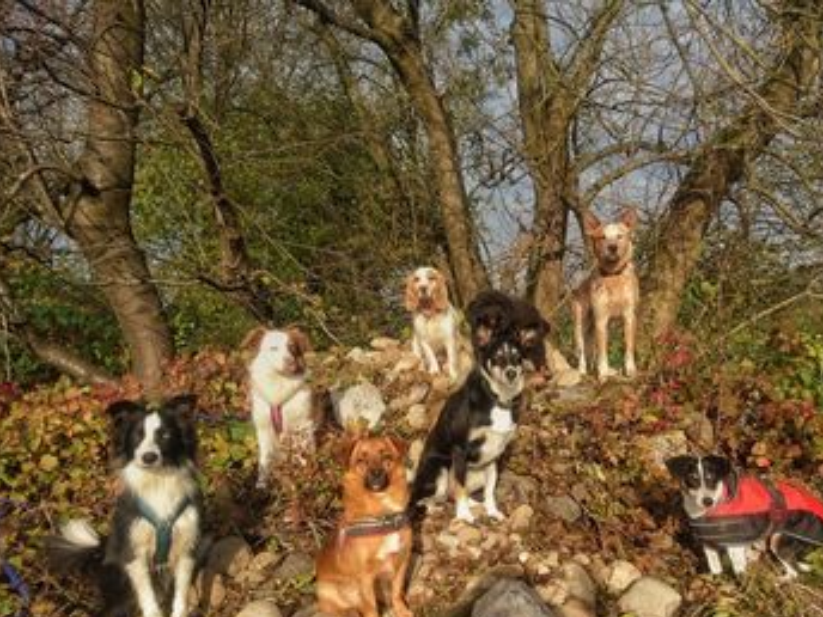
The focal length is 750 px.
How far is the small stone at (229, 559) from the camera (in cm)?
449.0
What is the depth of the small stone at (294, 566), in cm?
432.8
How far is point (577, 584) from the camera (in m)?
3.947
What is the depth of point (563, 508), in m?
4.613
